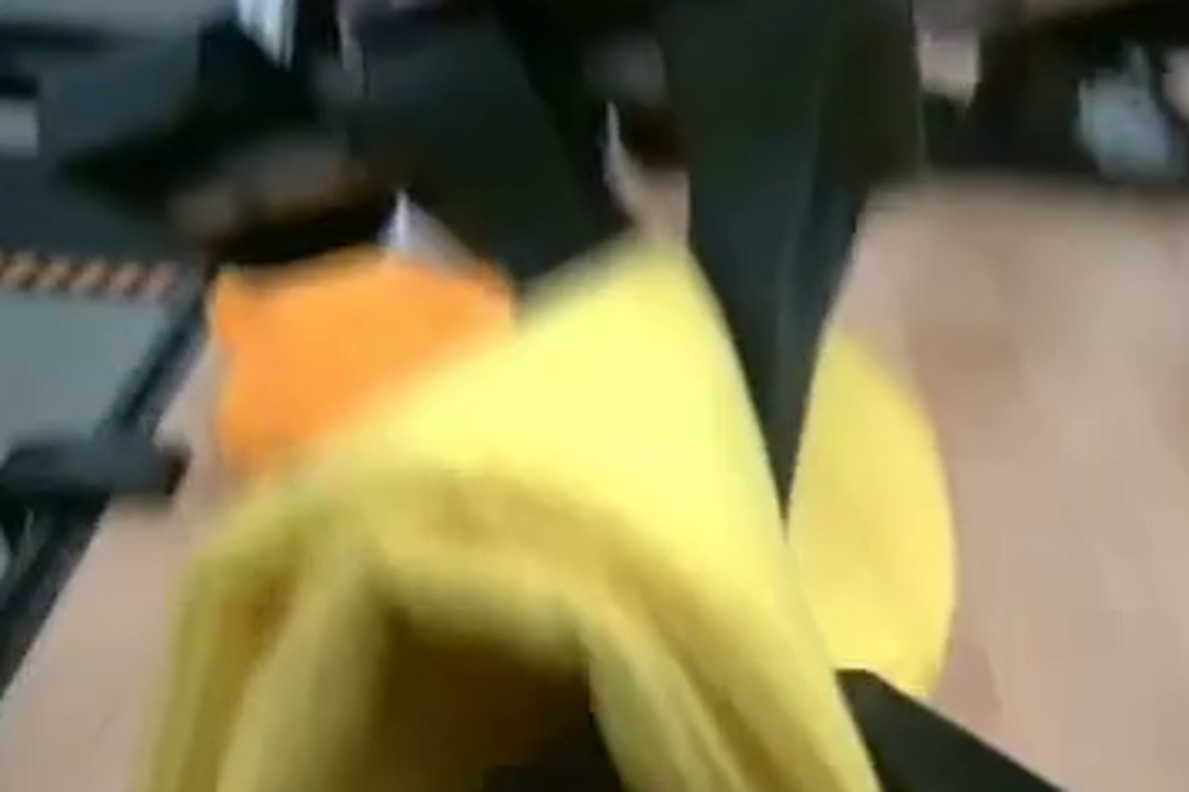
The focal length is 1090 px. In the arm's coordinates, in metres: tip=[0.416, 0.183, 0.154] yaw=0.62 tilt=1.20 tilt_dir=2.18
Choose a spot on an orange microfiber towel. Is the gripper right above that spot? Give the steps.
Orange microfiber towel: at (334, 327)
Where the gripper would land: below the picture
Gap right in the picture ≈ -0.102 m
Gap up in the picture ≈ 0.205 m
Picture right, in the arm's axes = (cos(yaw), sin(yaw)) = (cos(0.62), sin(0.62)) = (0.814, 0.581)
Picture up, in the arm's axes = (-sin(yaw), cos(yaw)) = (-0.581, 0.814)
Move = gap right * picture right + gap up * picture up = -0.102 * (0.814, 0.581) + 0.205 * (-0.581, 0.814) = (-0.202, 0.108) m
Goal = tip + move = (0.416, 0.183) + (-0.202, 0.108) = (0.214, 0.291) m
Length of the move = sqrt((-0.202)^2 + 0.108^2) = 0.229 m
Lined up (within 0.02 m)? 0.229 >= 0.02, so no
